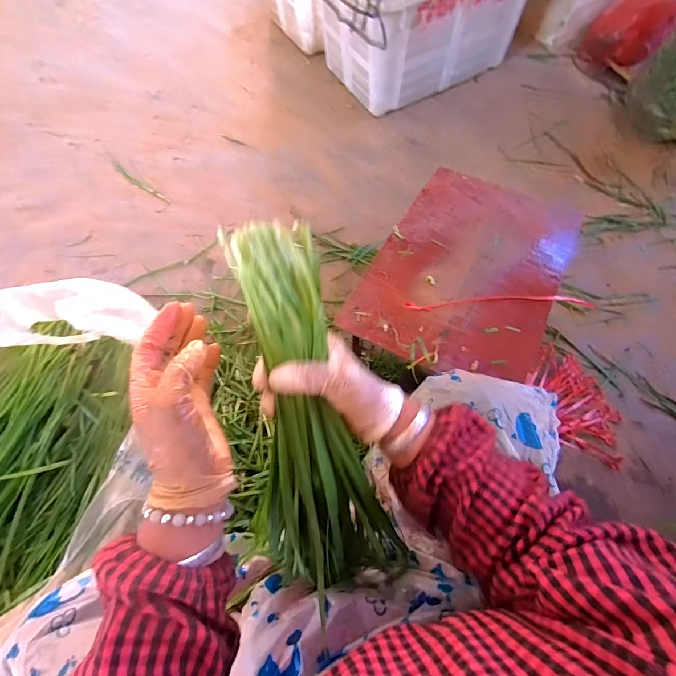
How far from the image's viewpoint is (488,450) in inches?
12.64

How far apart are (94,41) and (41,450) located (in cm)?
203.4

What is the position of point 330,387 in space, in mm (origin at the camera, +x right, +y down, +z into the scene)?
(-6, 41, 296)

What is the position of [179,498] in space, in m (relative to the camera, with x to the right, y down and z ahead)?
(-0.110, 0.111, 0.248)

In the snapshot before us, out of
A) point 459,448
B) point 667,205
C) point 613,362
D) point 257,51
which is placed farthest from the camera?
point 257,51

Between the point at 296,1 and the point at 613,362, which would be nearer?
the point at 613,362

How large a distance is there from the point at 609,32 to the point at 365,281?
1712mm

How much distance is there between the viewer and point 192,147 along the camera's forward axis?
52.78 inches

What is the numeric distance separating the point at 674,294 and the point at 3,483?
1.68 metres

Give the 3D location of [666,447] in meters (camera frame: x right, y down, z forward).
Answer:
(0.789, 0.264, 0.863)

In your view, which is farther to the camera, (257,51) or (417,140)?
(257,51)

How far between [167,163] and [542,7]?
1748mm

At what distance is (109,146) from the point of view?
1.34 meters

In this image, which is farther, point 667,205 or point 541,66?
point 541,66

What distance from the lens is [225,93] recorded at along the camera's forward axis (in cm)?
146.4

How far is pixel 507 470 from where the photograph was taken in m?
0.32

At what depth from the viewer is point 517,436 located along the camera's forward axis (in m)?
0.42

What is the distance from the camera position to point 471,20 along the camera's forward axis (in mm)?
1241

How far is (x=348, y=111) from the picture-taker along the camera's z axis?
144.8 centimetres

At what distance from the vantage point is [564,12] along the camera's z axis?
1500 millimetres

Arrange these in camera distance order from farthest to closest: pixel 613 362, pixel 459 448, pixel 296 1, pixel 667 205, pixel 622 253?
pixel 296 1 > pixel 667 205 > pixel 622 253 > pixel 613 362 > pixel 459 448

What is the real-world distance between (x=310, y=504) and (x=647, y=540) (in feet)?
0.89

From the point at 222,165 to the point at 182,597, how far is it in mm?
1361
